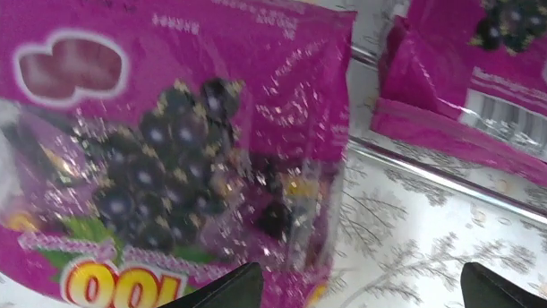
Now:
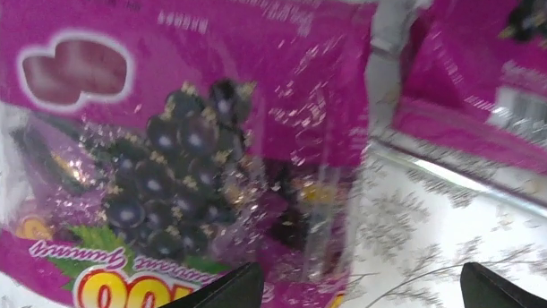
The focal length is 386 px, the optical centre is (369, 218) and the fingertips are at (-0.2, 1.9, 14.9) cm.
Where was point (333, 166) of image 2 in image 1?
[316, 161]
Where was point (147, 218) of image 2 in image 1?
[137, 210]
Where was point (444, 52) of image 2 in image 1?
[418, 58]
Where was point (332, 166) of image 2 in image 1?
[315, 161]
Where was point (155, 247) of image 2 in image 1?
[144, 238]
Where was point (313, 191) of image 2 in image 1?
[297, 185]
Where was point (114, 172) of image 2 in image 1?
[105, 165]
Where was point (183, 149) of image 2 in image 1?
[174, 143]
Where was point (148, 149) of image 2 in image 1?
[140, 142]
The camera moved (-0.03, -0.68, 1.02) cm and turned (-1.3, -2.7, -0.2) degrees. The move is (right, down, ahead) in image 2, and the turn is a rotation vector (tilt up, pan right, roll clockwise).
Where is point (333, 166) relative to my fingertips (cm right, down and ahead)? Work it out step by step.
Match in image 1: (316, 161)
Lens distortion: small
Without the rotation = (316, 161) rotated by (1.3, 2.7, 0.2) degrees = (334, 152)
Parallax in y = 152 − 166 = -14 px
Pixels from centre = 152 − 218 = -66 px
Depth = (focal length × move down − pixels from centre × move ahead) ÷ parallax = (386 × (-0.68) − (-66) × 1.02) ÷ (-14) = (-262.48 − (-67.32)) ÷ (-14) = -195.16 ÷ (-14) = 13.9 cm
Right of the camera = (x − centre x) × depth ÷ focal length = (333 − 369) × 13.9 ÷ 386 = -1.3 cm
Down from the camera = (y − centre y) × depth ÷ focal length = (166 − 218) × 13.9 ÷ 386 = -1.9 cm
From the fingertips = (right, down, depth) − fingertips = (-1.3, -1.9, 13.9) − (-0.2, 1.9, 14.9) = (-1.1, -3.8, -1.0) cm
Would the fingertips close on that exact spot? no
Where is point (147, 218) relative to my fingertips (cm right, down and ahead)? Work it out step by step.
Match in image 1: (137, 210)
Lens distortion: small
Without the rotation = (137, 210) rotated by (1.3, 2.7, 0.2) degrees = (161, 201)
Parallax in y = 201 − 218 = -17 px
Pixels from centre = 201 − 218 = -17 px
Depth = (focal length × move down − pixels from centre × move ahead) ÷ parallax = (386 × (-0.68) − (-17) × 1.02) ÷ (-17) = (-262.48 − (-17.34)) ÷ (-17) = -245.14 ÷ (-17) = 14.4 cm
Right of the camera = (x − centre x) × depth ÷ focal length = (147 − 369) × 14.4 ÷ 386 = -8.3 cm
Down from the camera = (y − centre y) × depth ÷ focal length = (218 − 218) × 14.4 ÷ 386 = 0.0 cm
From the fingertips = (right, down, depth) − fingertips = (-8.3, 0.0, 14.4) − (-0.2, 1.9, 14.9) = (-8.1, -1.9, -0.5) cm
Would the fingertips close on that exact spot? no
